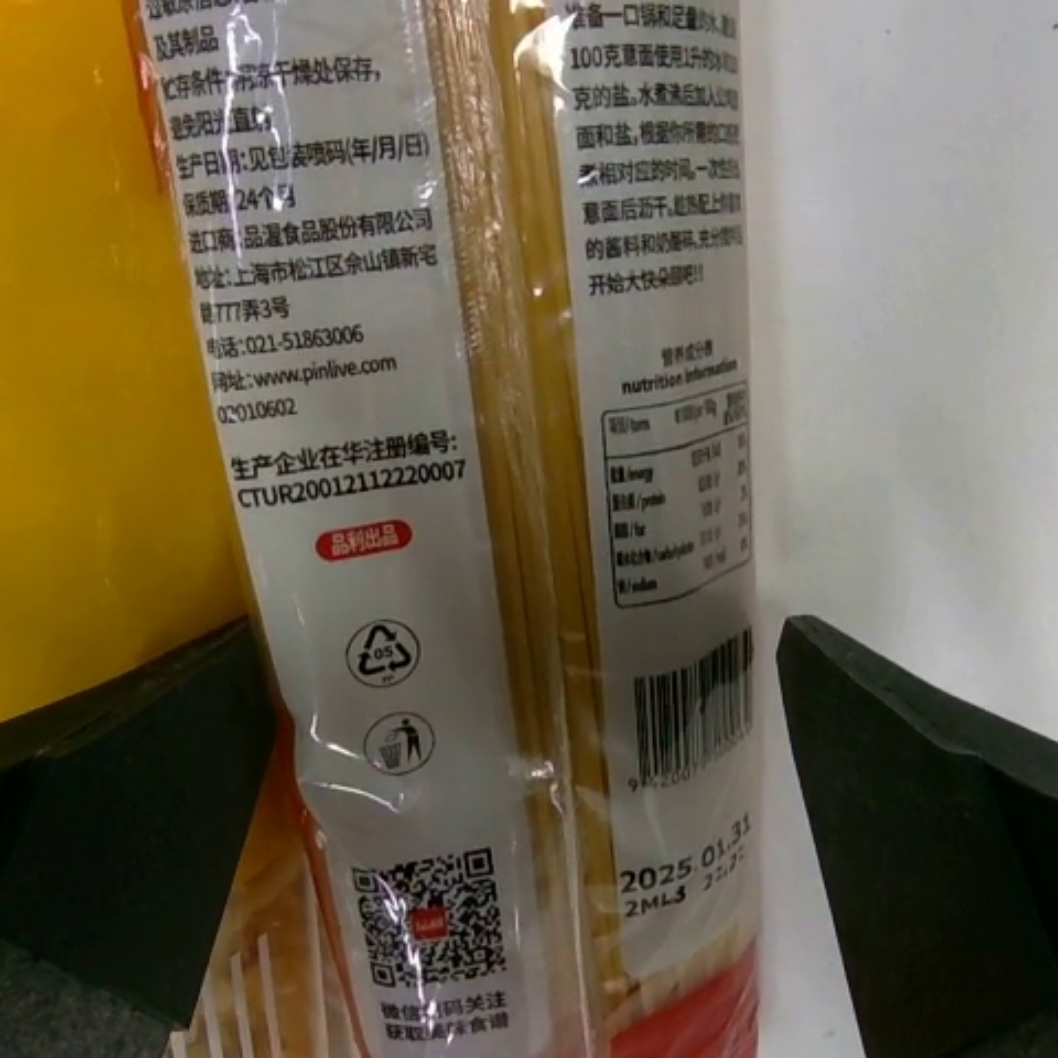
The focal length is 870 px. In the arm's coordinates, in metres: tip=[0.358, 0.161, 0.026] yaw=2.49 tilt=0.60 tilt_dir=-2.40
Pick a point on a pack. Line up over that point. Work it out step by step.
Pack: at (503, 441)
Where the gripper would land: (530, 633)
Gap right in the image ≈ -0.005 m
Gap up in the image ≈ 0.038 m
Image right, in the arm's axes = (cos(yaw), sin(yaw)) = (cos(2.49), sin(2.49)) = (-0.795, 0.606)
Image up, in the arm's axes = (-sin(yaw), cos(yaw)) = (-0.606, -0.795)
Move = gap right * image right + gap up * image up = -0.005 * (-0.795, 0.606) + 0.038 * (-0.606, -0.795) = (-0.019, -0.033) m
Target = tip + move = (0.358, 0.161) + (-0.019, -0.033) = (0.339, 0.128) m
Distance to move = sqrt((-0.019)^2 + (-0.033)^2) = 0.038 m
Lined up to begin with (within 0.02 m)? 0.038 >= 0.02, so no
